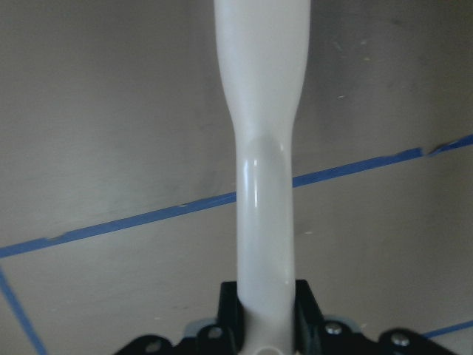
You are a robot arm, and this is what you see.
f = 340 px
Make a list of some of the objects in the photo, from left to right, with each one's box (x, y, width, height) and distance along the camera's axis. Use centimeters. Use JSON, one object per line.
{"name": "blue tape", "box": [0, 268, 47, 87], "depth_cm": 32.5}
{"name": "blue tape", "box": [0, 192, 236, 66], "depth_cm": 30.8}
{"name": "blue tape", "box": [293, 148, 130, 39], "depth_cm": 31.0}
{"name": "blue tape", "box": [422, 320, 51, 18], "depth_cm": 40.6}

